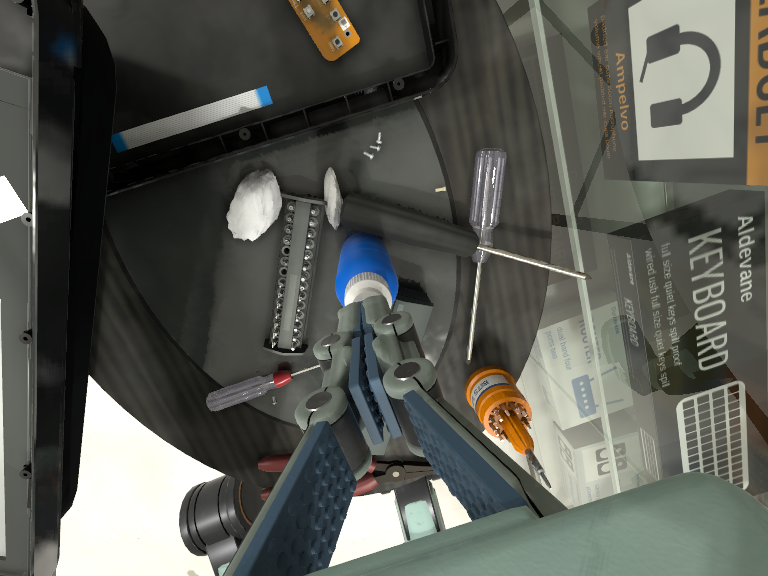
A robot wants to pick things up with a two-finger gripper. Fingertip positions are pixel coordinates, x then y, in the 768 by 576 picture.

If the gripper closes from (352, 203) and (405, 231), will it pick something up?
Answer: No

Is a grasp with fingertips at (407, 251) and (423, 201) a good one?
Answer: Yes

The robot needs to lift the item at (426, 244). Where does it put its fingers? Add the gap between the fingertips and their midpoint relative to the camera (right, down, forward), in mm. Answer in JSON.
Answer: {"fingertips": [[368, 244], [391, 189]], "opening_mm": 52, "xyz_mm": [-4, -61, 318]}

